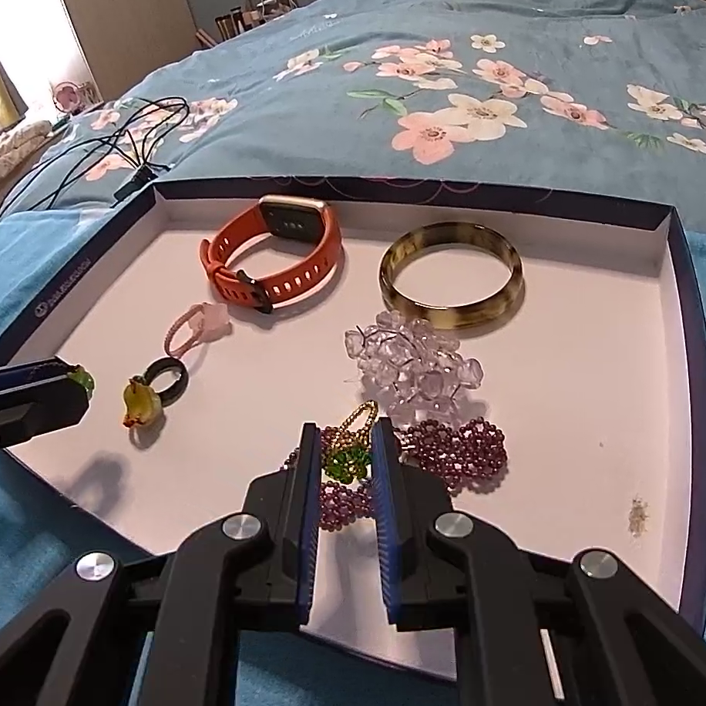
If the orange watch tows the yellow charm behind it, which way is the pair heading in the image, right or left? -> right
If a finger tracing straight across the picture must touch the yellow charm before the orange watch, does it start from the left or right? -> left
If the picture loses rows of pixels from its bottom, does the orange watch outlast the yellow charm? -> yes
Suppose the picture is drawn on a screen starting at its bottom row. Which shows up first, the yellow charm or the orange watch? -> the yellow charm
